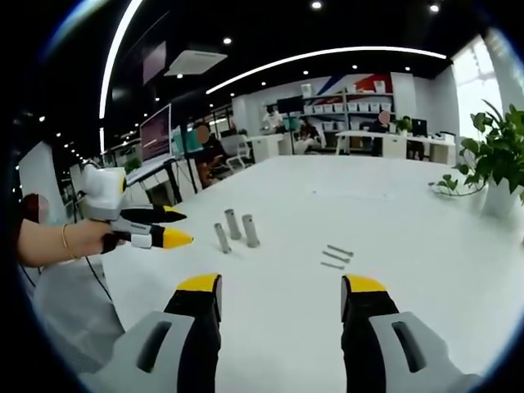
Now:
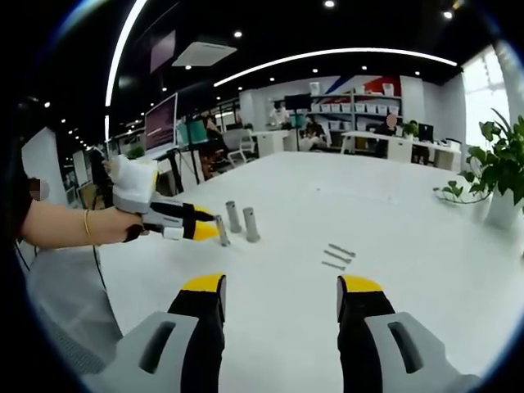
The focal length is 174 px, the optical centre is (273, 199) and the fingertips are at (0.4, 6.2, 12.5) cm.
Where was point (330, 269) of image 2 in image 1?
[329, 269]
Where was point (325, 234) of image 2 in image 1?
[322, 236]
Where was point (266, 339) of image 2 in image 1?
[267, 340]
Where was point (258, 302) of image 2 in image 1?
[259, 305]
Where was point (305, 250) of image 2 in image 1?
[304, 252]
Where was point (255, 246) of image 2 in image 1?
[255, 252]
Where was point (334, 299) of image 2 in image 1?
[338, 299]
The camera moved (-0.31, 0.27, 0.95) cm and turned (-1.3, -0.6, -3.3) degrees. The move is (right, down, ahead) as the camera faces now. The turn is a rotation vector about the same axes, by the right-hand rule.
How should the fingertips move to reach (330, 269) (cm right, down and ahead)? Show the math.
Match in image 1: (329, 269)
Lens distortion: small
Corrected for the turn = (329, 269) rotated by (1.3, 0.6, 3.3) degrees = (327, 268)
Parallax in x = 327 − 330 = -3 px, too small to triangulate
Depth ≈ 24.0 cm
Right of the camera ≈ 8.7 cm
Down from the camera ≈ 10.6 cm
Offset = (right, down, depth) − fingertips = (8.7, 10.6, 24.0) − (0.4, 6.2, 12.5) = (8.3, 4.4, 11.5) cm
Between the fingers? no
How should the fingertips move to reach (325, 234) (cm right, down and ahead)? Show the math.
Match in image 1: (322, 236)
Lens distortion: small
Corrected for the turn = (322, 236) rotated by (1.3, 0.6, 3.3) degrees = (322, 235)
Parallax in x = 322 − 325 = -3 px, too small to triangulate
Depth ≈ 31.9 cm
Right of the camera ≈ 10.1 cm
Down from the camera ≈ 6.7 cm
Offset = (right, down, depth) − fingertips = (10.1, 6.7, 31.9) − (0.4, 6.2, 12.5) = (9.7, 0.5, 19.4) cm
Between the fingers? no
